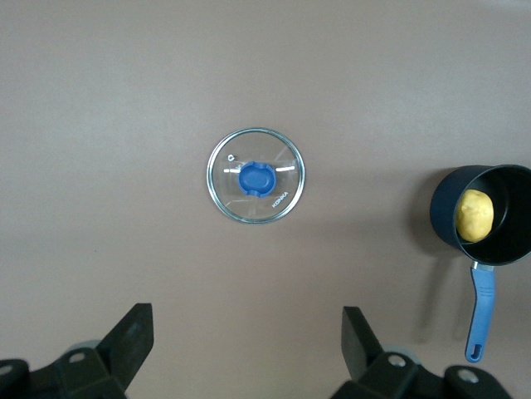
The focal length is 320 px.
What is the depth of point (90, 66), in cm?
53.2
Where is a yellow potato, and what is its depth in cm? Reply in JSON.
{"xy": [474, 218], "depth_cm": 54.8}
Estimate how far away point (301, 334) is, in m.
0.632
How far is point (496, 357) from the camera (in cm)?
66.2
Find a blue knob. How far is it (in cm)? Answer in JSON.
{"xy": [257, 179], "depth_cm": 51.7}
